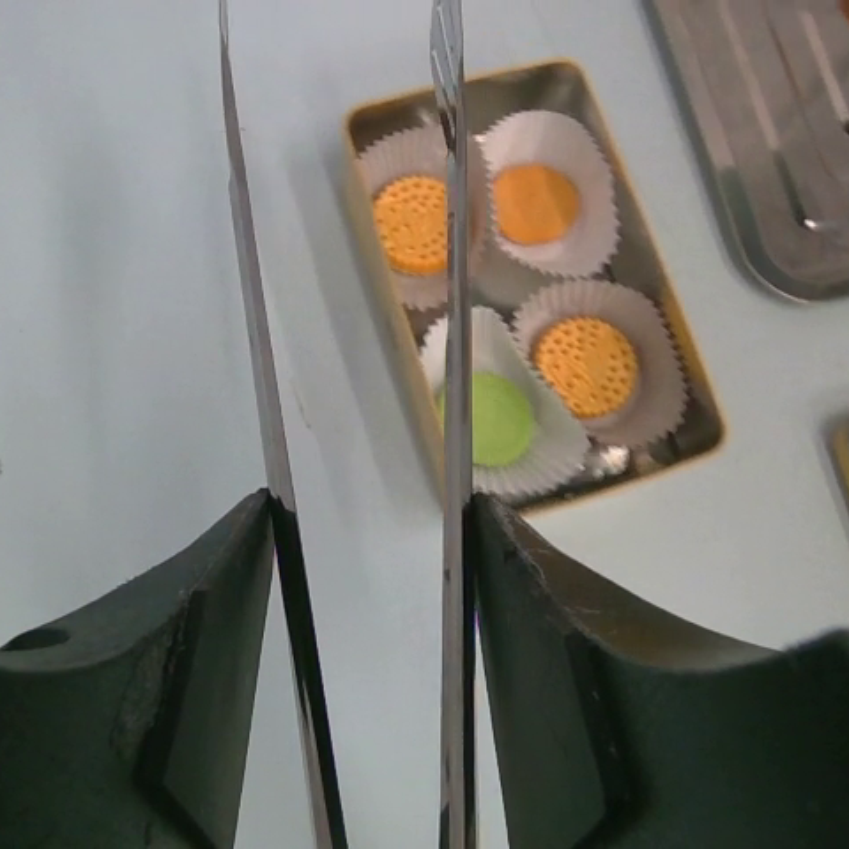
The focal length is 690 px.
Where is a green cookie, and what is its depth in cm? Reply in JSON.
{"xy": [501, 407], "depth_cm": 31.2}
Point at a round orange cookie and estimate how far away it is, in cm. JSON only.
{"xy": [582, 354], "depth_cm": 31.9}
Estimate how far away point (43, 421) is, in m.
0.314
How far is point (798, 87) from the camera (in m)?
0.369
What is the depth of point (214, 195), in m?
0.339
